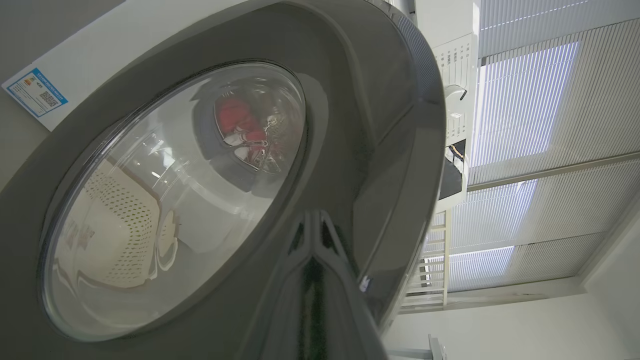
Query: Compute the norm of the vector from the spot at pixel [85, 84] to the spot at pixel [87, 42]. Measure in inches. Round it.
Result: Roughly 3 inches
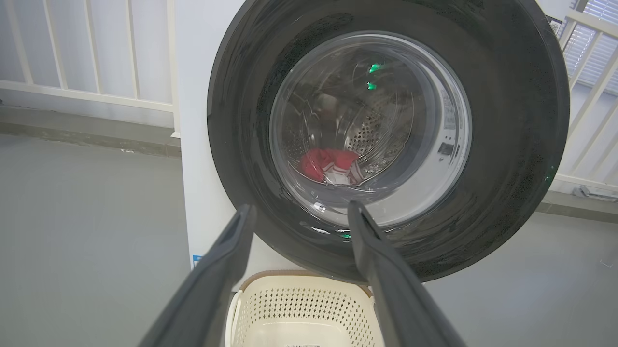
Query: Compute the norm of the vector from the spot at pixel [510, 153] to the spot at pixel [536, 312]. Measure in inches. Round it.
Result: Roughly 29 inches
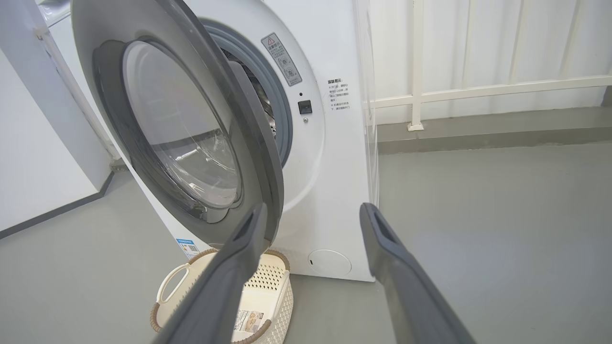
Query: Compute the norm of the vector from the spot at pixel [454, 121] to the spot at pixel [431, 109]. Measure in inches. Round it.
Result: Roughly 5 inches
